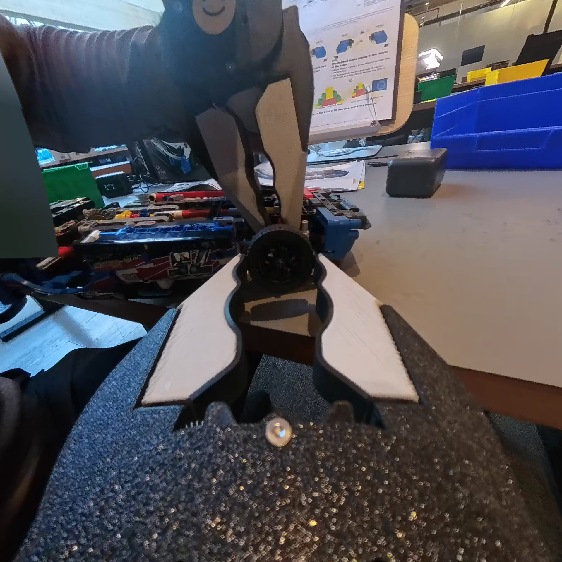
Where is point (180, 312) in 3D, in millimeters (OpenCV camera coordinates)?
(-38, 12, 90)

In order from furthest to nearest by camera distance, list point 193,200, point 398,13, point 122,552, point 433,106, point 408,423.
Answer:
1. point 433,106
2. point 398,13
3. point 193,200
4. point 408,423
5. point 122,552

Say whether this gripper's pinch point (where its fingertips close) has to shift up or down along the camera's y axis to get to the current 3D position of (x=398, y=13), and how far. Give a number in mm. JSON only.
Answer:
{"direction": "up", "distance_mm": 554}

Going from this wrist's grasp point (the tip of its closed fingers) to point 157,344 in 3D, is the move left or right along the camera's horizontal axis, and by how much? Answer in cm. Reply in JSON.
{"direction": "left", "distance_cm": 4.0}

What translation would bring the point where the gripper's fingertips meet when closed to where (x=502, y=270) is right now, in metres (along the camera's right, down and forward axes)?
(0.162, 0.007, 0.019)

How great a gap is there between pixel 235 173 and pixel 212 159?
0.02 metres

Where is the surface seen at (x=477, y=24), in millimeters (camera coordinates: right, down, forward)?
(3352, -4371, 4021)

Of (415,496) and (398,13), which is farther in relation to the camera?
(398,13)

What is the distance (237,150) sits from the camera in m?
0.15

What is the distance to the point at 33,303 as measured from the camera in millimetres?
1604

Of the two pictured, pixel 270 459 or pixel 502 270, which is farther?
pixel 502 270

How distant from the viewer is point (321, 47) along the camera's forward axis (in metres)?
0.56

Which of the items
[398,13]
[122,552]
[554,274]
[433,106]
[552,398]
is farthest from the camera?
[433,106]

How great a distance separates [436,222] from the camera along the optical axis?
25.0 centimetres

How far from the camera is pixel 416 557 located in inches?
1.44

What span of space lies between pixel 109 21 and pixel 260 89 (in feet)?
24.96

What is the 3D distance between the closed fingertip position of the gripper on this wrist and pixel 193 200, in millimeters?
127

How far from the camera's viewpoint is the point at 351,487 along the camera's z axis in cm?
4.4

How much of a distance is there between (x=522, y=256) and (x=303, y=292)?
0.17 m

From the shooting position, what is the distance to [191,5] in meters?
0.13

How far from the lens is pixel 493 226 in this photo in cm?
22.5

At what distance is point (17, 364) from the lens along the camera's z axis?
46.70 inches

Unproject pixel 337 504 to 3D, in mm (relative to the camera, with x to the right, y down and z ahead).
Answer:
(10, 40, 42)

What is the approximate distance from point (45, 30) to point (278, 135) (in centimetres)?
24.1

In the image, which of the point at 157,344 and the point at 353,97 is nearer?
the point at 157,344

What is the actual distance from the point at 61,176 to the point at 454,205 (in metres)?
0.74

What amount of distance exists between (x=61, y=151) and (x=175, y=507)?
1.167ft
